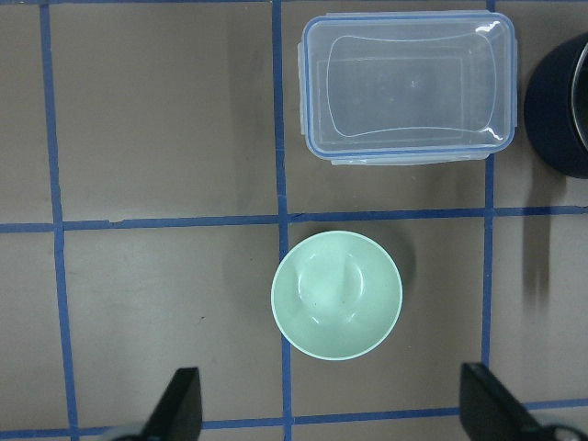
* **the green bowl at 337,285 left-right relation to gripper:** right
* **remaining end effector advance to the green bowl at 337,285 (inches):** 12.4
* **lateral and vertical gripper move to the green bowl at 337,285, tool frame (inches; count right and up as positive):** 1.3, -2.0
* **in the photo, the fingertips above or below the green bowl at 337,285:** below
